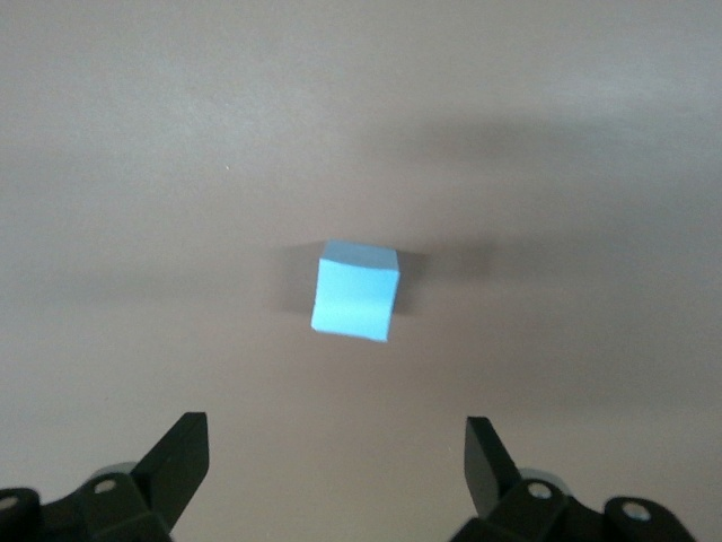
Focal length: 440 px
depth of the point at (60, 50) Around 33.7 cm
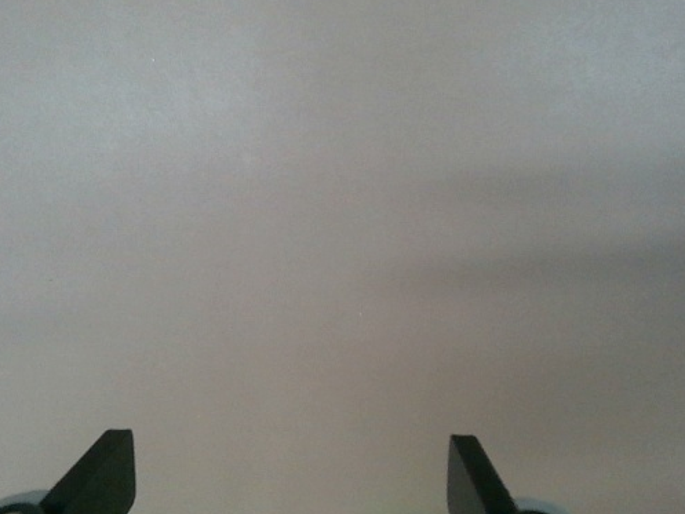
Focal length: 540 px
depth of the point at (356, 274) Around 59.4 cm
